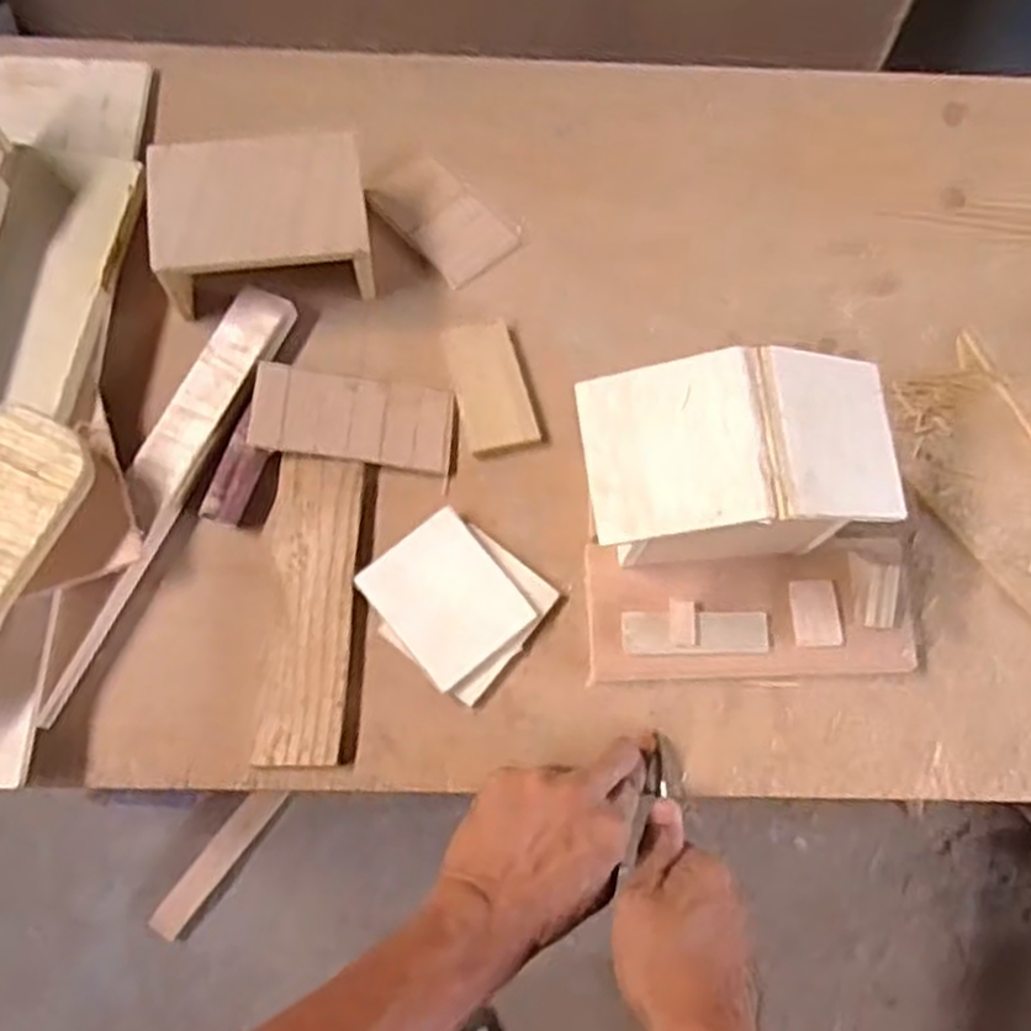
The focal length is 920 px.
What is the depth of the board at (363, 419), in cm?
58.5
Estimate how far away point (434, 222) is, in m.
0.645
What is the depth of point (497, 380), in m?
0.601
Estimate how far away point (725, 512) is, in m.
0.437
